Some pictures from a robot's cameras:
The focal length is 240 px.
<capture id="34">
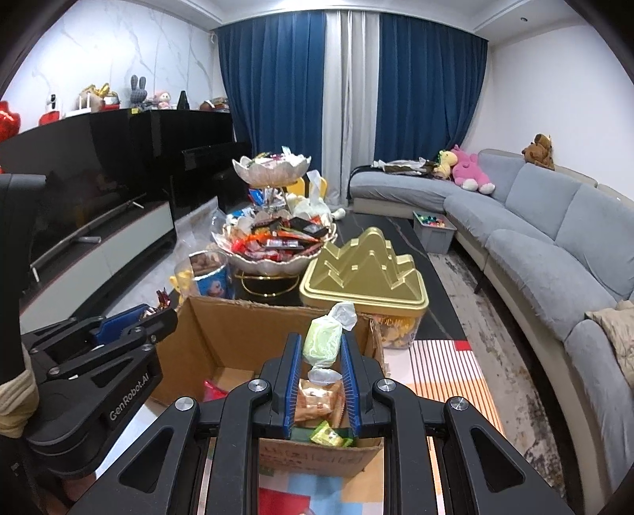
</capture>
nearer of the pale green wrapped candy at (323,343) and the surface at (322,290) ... pale green wrapped candy at (323,343)
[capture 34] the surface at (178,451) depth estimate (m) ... 0.045
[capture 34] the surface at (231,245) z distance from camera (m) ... 0.517
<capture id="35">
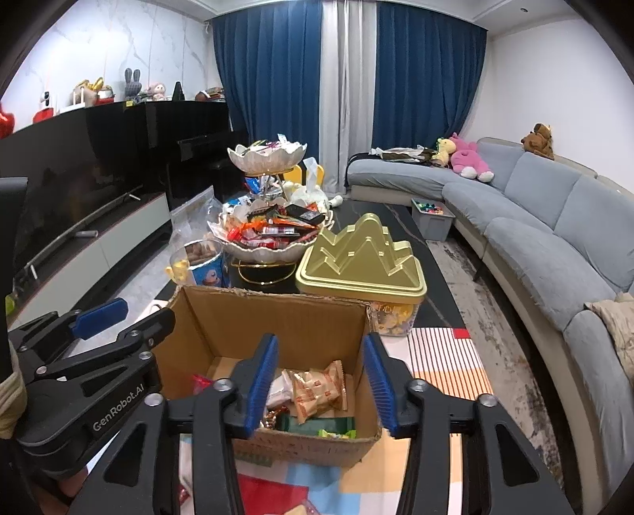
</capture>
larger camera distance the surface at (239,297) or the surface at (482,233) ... surface at (482,233)
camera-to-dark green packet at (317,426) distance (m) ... 0.256
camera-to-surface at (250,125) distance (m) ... 2.210
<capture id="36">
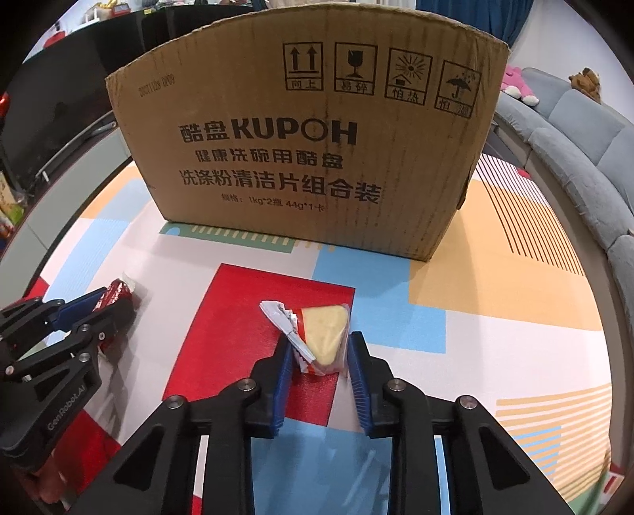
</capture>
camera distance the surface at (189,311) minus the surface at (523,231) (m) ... -0.045
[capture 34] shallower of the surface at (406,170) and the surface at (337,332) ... surface at (337,332)
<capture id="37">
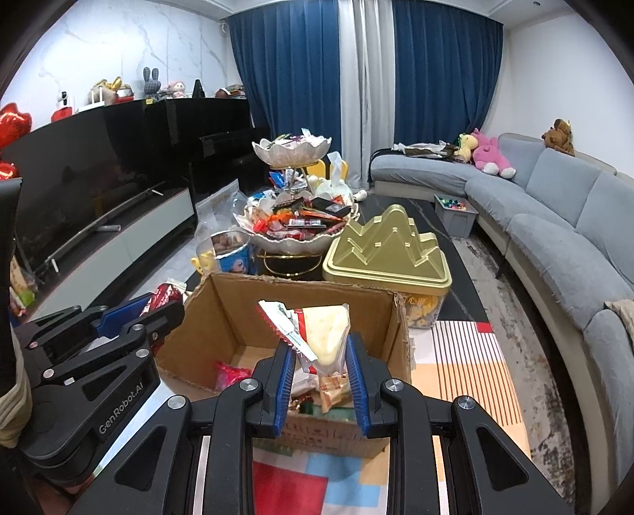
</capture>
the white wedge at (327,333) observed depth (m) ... 0.119
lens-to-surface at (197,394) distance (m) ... 0.177
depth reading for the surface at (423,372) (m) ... 0.326
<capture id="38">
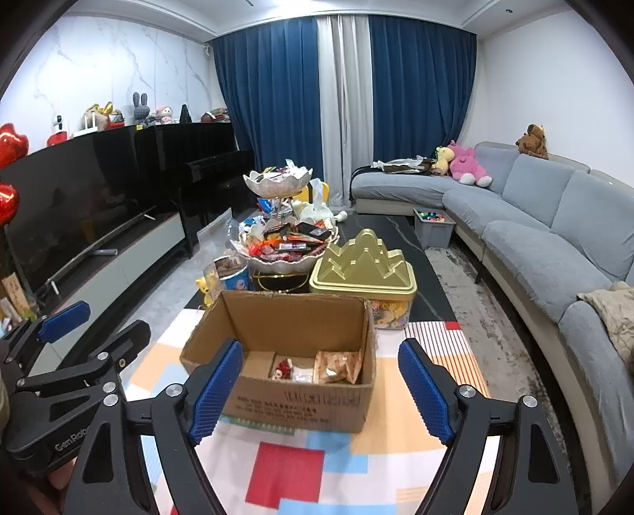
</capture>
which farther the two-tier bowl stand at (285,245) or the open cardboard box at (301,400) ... two-tier bowl stand
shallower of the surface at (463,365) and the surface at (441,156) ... surface at (463,365)
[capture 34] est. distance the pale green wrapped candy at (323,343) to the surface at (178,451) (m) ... 0.085
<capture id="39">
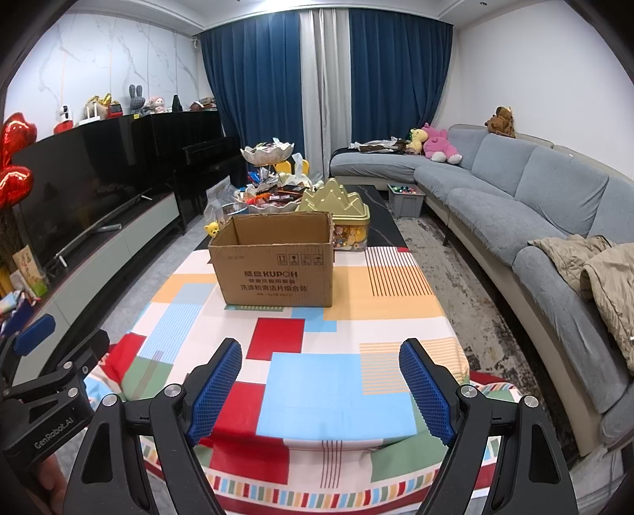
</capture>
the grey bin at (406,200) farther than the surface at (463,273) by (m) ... 0.563
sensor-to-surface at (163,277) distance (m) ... 1.354
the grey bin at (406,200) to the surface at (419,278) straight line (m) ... 1.427
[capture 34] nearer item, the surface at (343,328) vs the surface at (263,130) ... surface at (343,328)
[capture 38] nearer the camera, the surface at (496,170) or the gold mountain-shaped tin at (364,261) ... gold mountain-shaped tin at (364,261)
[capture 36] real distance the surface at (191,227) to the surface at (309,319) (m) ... 0.143
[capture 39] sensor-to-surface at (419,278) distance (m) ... 0.566
